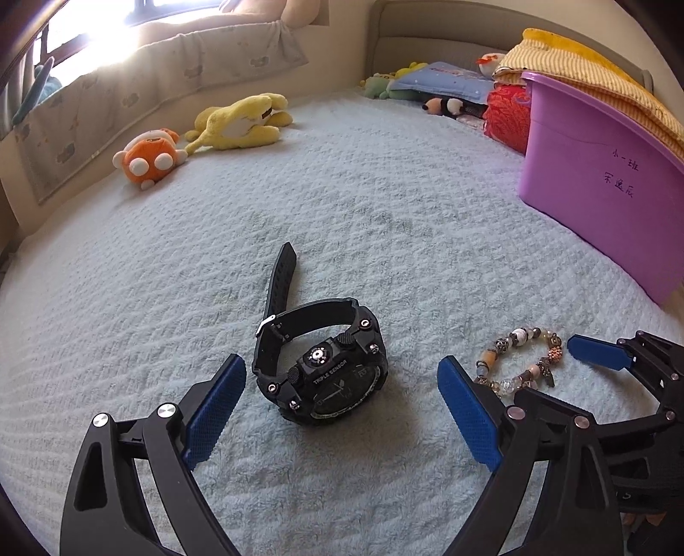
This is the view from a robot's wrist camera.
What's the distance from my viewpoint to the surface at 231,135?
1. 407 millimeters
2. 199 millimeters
1.
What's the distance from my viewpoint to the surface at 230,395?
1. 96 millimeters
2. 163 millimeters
1.
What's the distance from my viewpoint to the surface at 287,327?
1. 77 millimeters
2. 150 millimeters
2.
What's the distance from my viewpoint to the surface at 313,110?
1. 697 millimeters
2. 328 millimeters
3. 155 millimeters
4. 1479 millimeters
1.
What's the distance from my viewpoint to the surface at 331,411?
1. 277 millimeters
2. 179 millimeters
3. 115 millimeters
3.
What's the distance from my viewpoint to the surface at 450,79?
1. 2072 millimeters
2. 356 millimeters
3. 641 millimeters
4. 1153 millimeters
3.
